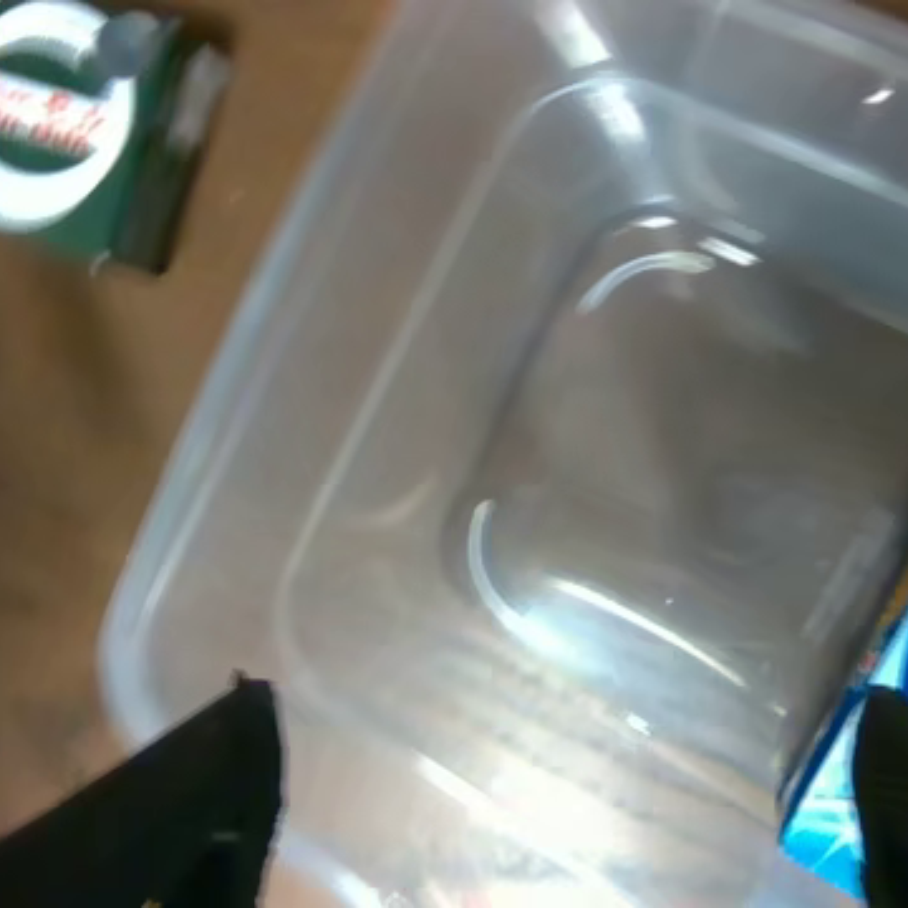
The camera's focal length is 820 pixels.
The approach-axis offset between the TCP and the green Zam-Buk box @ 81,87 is 153 mm.
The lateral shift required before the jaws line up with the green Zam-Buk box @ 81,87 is 124 mm left.
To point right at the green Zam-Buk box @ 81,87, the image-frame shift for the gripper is up.
